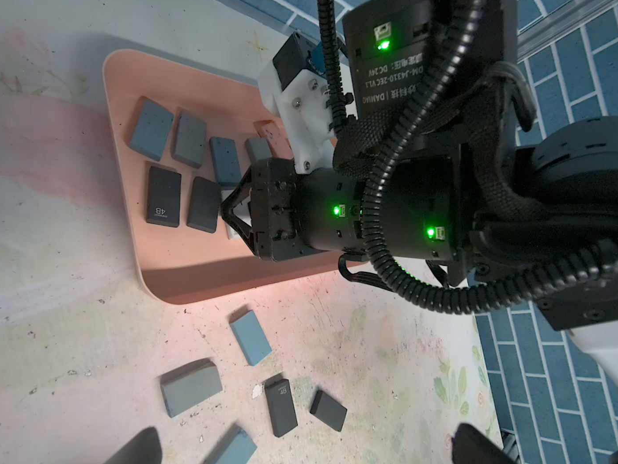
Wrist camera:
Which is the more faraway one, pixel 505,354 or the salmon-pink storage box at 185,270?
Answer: It would be pixel 505,354.
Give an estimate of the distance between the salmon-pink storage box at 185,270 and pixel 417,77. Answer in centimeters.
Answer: Just about 22.6 cm.
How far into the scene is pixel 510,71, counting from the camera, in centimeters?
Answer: That's 10.3 cm.
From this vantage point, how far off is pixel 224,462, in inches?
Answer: Approximately 9.2 in.
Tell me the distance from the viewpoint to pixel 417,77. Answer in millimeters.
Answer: It's about 111 mm away.
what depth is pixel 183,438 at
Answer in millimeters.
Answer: Close to 226 mm.
